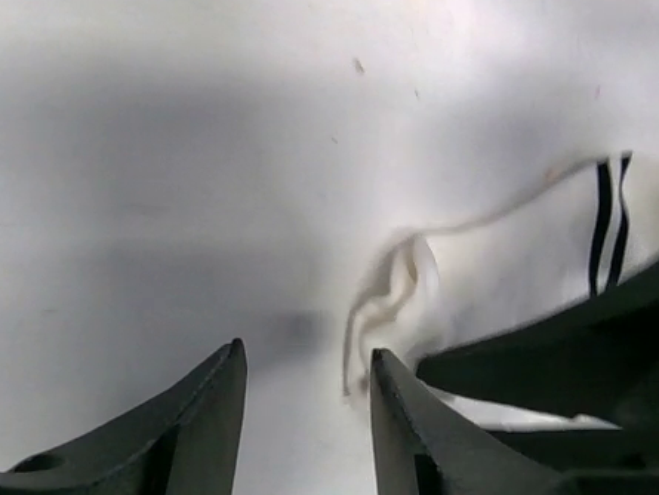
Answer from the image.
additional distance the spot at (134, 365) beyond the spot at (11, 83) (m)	0.029
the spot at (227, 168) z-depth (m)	0.162
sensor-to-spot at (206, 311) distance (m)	0.168
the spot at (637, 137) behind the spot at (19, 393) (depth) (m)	0.125
